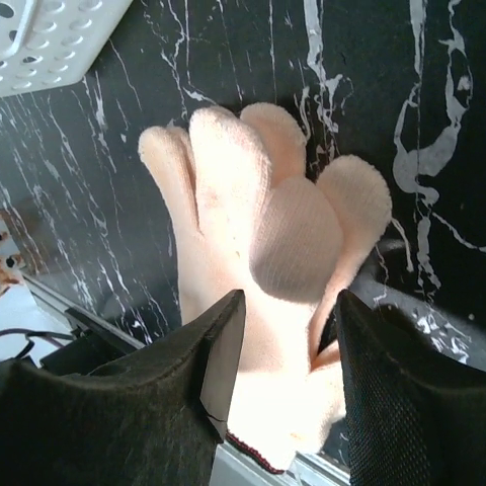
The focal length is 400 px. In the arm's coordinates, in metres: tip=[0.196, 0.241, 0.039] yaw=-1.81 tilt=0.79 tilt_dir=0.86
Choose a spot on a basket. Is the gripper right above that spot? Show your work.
Basket: at (36, 45)
Going straight down, the gripper lands at: (290, 299)
Gap right in the image ≈ -0.138 m
Gap up in the image ≈ 0.081 m
Image right, in the arm's axes = (cos(yaw), sin(yaw)) = (cos(-1.81), sin(-1.81)) = (-0.237, -0.972)
Image up, in the arm's axes = (-sin(yaw), cos(yaw)) = (0.972, -0.237)
Move = gap right × image right + gap up × image up = -0.138 × (-0.237, -0.972) + 0.081 × (0.972, -0.237) = (0.111, 0.115) m
Target = tip + move = (0.196, 0.241) + (0.111, 0.115) = (0.307, 0.356) m
Distance to move = √(0.111² + 0.115²) = 0.160 m
Lined up (within 0.02 m)? 0.160 ≥ 0.02, so no
